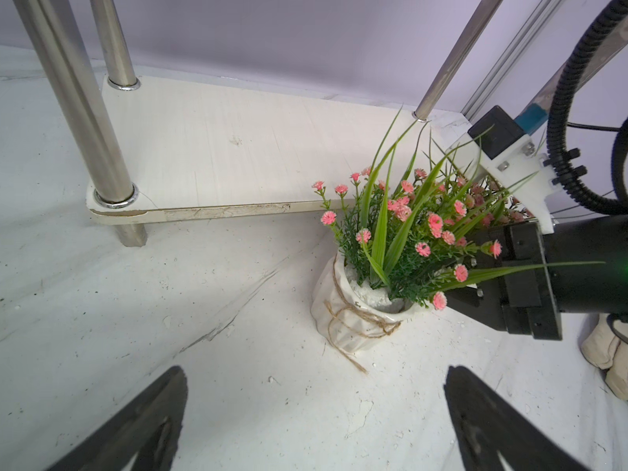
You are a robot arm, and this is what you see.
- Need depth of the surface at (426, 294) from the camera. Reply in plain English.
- The surface at (426, 294) sits about 19.6 cm away.
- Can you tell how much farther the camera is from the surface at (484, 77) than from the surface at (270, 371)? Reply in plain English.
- About 47.1 cm further away.
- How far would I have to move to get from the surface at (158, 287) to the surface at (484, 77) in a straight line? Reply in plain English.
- Roughly 90.3 cm.
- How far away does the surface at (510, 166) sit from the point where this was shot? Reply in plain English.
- The depth is 19.1 cm.
